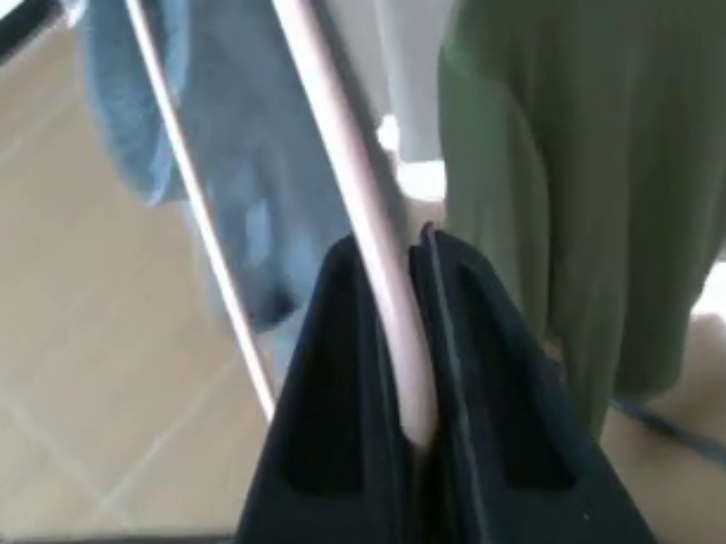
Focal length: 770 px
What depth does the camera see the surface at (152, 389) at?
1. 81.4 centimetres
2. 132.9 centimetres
2. 132.9 centimetres

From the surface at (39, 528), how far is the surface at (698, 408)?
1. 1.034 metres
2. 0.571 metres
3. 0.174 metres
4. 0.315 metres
1. 1.034 metres

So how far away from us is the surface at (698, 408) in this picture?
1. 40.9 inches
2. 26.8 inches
1. 40.9 inches

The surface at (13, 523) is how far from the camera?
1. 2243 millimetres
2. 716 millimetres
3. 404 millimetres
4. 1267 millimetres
4. 1267 millimetres

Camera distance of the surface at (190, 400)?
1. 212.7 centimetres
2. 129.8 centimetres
2. 129.8 centimetres

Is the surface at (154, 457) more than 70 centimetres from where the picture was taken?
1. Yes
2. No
1. Yes

